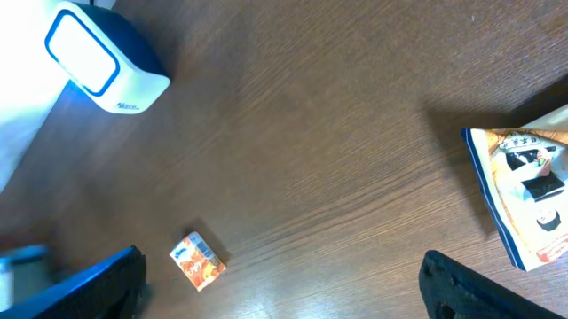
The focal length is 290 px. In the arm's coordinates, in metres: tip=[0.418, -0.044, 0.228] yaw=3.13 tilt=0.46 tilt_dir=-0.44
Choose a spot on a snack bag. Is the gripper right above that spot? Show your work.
Snack bag: at (519, 208)
Spot straight below the gripper: (374, 143)
Error right in the picture ~ 0.116 m
Error up in the picture ~ -0.032 m
Picture right, in the arm's axes = (cos(yaw), sin(yaw)) = (cos(3.13), sin(3.13)) = (-1.000, 0.012)
Picture up, in the arm's axes = (-sin(yaw), cos(yaw)) = (-0.012, -1.000)
Move = error right * picture right + error up * picture up = 0.116 * (-1.000, 0.012) + (-0.032) * (-0.012, -1.000) = (-0.116, 0.033) m
Target = tip + move = (0.418, -0.044) + (-0.116, 0.033) = (0.302, -0.011) m
Distance to move = sqrt((-0.116)**2 + 0.033**2) = 0.121 m
Lined up (within 0.02 m)? 0.121 >= 0.02, so no
